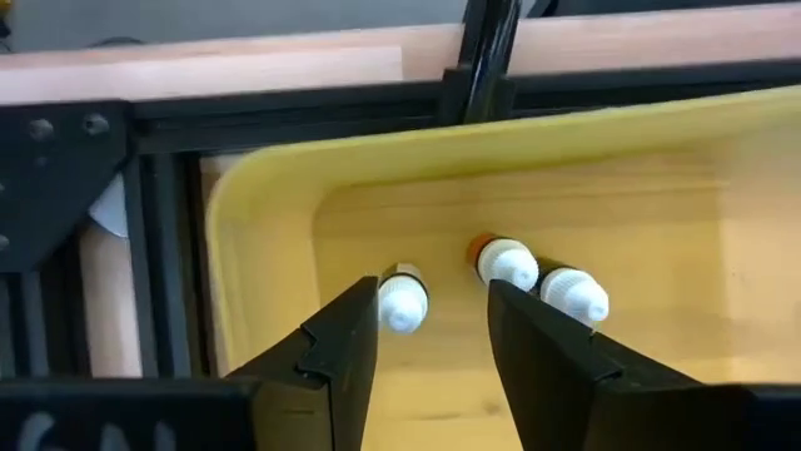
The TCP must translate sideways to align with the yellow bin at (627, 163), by 80 mm to the right.
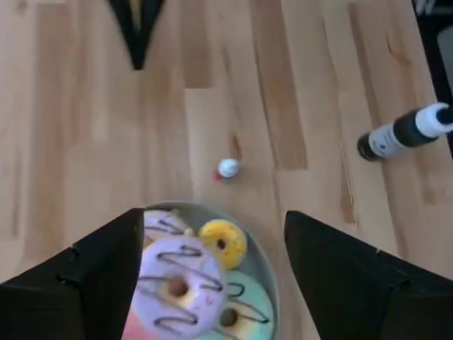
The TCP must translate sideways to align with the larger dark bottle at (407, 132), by 188 mm to the right.
